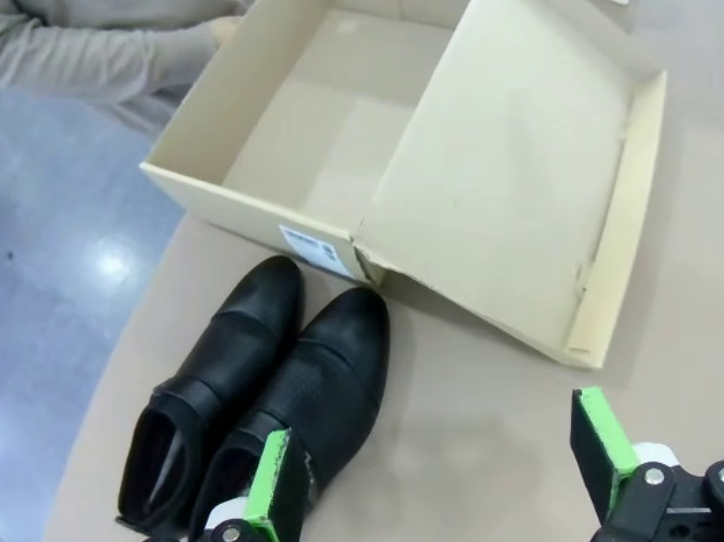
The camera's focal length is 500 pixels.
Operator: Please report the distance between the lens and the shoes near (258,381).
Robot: Roughly 39.1 cm.
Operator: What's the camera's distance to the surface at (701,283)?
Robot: It's about 39.9 cm away.
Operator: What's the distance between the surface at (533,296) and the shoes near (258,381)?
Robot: The distance is about 23.5 cm.
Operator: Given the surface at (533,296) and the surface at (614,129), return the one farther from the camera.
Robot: The surface at (614,129).
